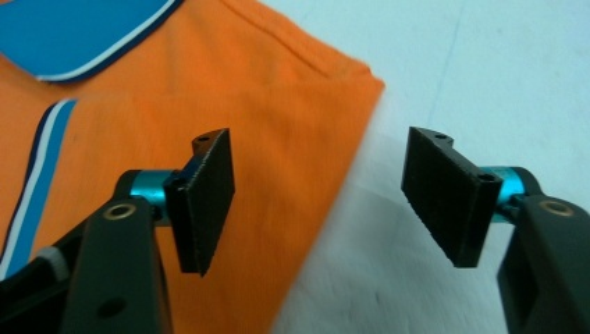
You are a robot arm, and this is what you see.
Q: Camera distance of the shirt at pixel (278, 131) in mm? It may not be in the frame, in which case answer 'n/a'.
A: Roughly 125 millimeters
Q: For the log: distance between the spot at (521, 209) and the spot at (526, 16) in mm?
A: Roughly 129 millimeters
